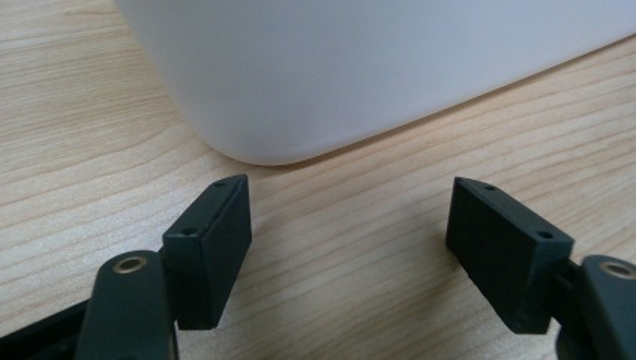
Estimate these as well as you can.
Ranking the point at (158, 56) and the point at (267, 264) by distance from the camera, which comes out farther?
=> point at (267, 264)
Give the depth of the point at (216, 132) relative to the camera. Use centimetres.
=> 9.7
For this image, determine the depth of the point at (270, 99). Use centimetres.
=> 8.2
How much distance separates the camera from the point at (443, 90)? Use centimetres.
=> 11.1
Is the point at (525, 323) set back farther from the camera than the point at (77, 272)?
=> No.
